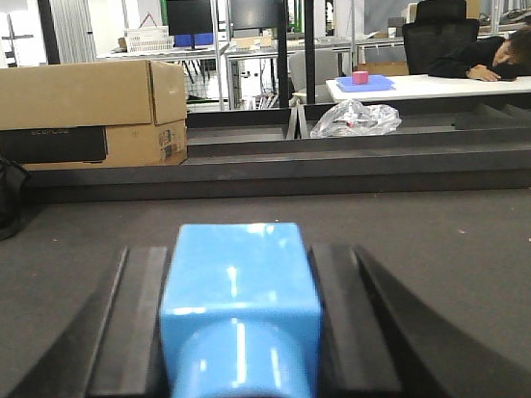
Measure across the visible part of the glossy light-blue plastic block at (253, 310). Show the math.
True span ≈ 2.8 cm
Endpoints: (160, 310), (322, 310)
Span in the image = 322 − 160 = 162 px
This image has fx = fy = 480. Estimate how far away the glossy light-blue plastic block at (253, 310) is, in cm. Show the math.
Depth = focal length × true span / span in the image = 480 × 2.8 / 162 = 8.3 cm
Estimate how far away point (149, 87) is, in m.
0.964
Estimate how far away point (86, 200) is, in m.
1.018
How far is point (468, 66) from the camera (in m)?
2.207
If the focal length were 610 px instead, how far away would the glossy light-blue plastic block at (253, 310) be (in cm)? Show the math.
Depth = focal length × true span / span in the image = 610 × 2.8 / 162 = 10.5 cm
